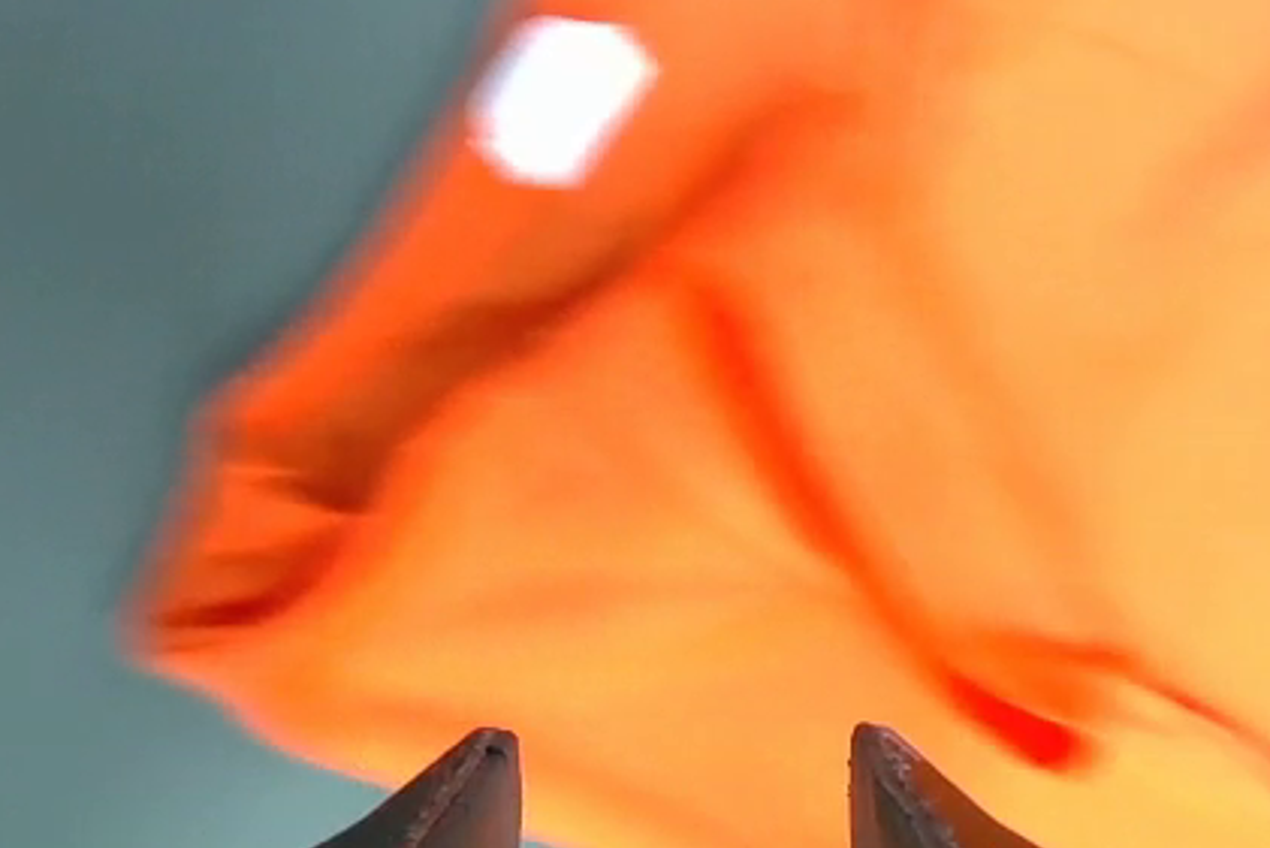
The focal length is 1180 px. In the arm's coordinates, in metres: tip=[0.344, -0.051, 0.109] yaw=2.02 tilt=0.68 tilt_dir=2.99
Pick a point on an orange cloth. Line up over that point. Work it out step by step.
Orange cloth: at (960, 451)
Where the gripper would land: (491, 563)
Error right in the image ≈ 0.110 m
Error up in the image ≈ 0.011 m
Image right, in the arm's axes = (cos(yaw), sin(yaw)) = (cos(2.02), sin(2.02)) = (-0.434, 0.901)
Image up, in the arm's axes = (-sin(yaw), cos(yaw)) = (-0.901, -0.434)
Move = error right * image right + error up * image up = 0.110 * (-0.434, 0.901) + 0.011 * (-0.901, -0.434) = (-0.058, 0.094) m
Goal = tip + move = (0.344, -0.051) + (-0.058, 0.094) = (0.286, 0.043) m
Distance to move = sqrt((-0.058)^2 + 0.094^2) = 0.110 m
Lined up before the move (within 0.02 m)? 0.110 >= 0.02, so no
